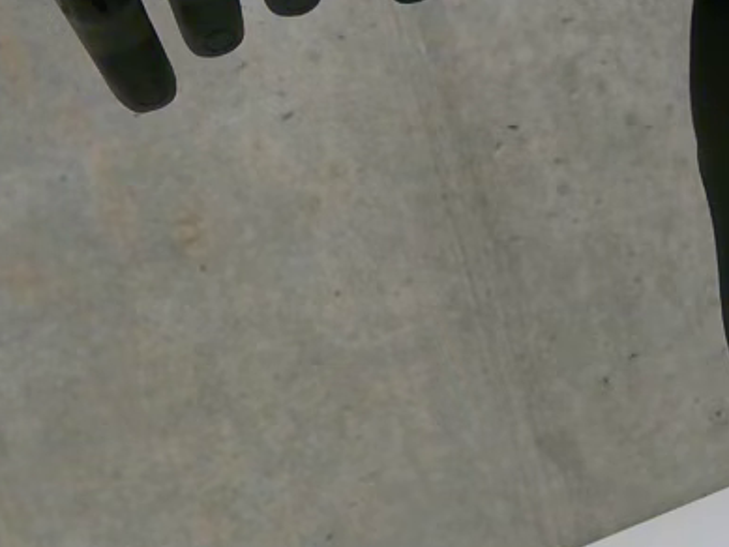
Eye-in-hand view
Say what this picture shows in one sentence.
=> A mottled grey, concrete-like surface fills most of the view, with dark gripper fingers at the top, a dark shape along the right edge and a pale area in the bottom right corner.
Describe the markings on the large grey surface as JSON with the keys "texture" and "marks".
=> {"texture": "mottled", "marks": ["small dark specks", "faint streaks", "faint orange-brown patches"]}
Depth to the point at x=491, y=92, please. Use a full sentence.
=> Looking through the camera, the point at x=491, y=92 is about 71.8 centimetres away.
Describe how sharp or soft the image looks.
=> Slightly soft and blurry
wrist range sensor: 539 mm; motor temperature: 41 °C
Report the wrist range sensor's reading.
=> 539 mm
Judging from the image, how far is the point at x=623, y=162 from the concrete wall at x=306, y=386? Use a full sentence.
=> The Euclidean distance from the point at x=623, y=162 to the concrete wall at x=306, y=386 measures 39.0 centimetres.
